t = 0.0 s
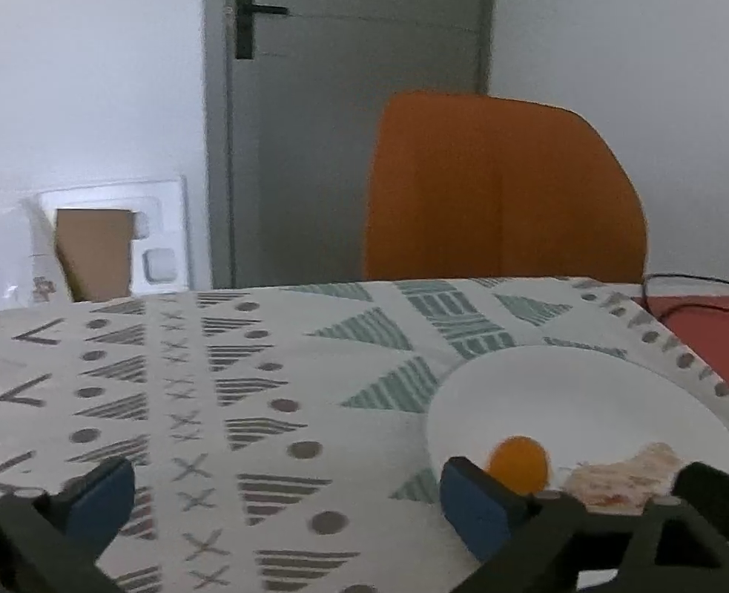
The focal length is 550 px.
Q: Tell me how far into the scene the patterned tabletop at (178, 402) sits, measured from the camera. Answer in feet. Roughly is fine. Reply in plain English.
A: 1 foot.
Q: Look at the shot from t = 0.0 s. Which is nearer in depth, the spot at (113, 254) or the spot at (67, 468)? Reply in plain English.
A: Going with the spot at (67, 468).
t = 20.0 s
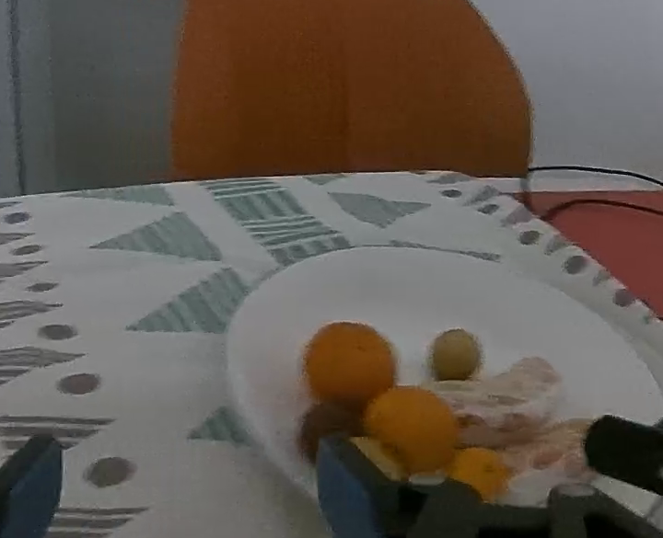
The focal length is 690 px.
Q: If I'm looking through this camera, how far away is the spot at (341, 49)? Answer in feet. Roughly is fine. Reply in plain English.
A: Maybe 3 feet.
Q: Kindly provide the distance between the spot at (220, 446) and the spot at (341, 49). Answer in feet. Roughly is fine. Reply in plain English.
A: Just about 2 feet.
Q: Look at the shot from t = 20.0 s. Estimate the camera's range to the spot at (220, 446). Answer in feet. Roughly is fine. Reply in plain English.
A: That's 1 foot.
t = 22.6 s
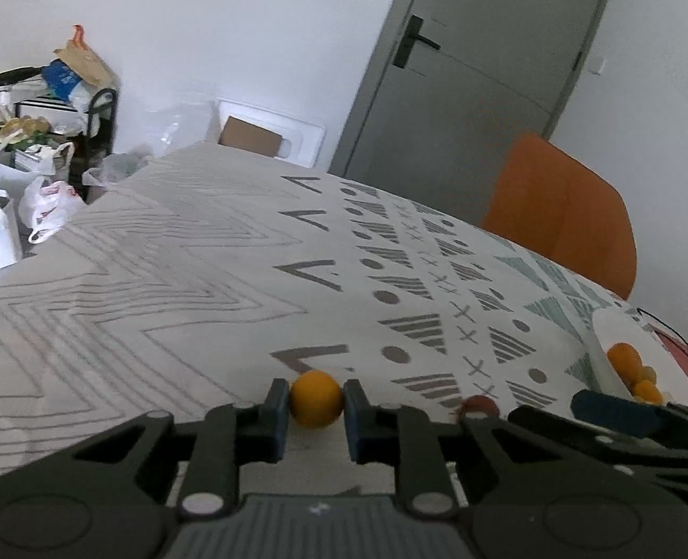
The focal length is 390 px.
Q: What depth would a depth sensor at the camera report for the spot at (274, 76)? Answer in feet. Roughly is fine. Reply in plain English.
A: About 5 feet.
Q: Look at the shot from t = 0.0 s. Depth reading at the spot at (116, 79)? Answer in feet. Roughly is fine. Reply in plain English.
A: That's 5 feet.
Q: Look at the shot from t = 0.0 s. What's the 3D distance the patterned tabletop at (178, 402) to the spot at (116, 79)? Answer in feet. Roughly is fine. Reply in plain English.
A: I'd say 5 feet.
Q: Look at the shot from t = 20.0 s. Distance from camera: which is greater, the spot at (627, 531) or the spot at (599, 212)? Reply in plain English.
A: The spot at (599, 212) is more distant.
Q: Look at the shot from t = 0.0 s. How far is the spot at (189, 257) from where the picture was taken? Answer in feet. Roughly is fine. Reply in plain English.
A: The camera is 5 feet from the spot at (189, 257).
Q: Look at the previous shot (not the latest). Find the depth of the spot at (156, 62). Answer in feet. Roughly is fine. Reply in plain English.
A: About 5 feet.
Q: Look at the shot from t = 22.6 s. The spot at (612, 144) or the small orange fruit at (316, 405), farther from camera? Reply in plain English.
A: It's the spot at (612, 144).
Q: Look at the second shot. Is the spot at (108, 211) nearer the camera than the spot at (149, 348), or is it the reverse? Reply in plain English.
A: That's the spot at (149, 348).
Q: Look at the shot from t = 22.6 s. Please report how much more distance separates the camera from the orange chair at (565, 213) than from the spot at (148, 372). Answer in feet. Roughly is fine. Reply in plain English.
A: Estimated 2 feet.
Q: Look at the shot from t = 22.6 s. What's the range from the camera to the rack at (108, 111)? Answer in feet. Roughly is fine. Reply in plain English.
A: Somewhere near 4 feet.
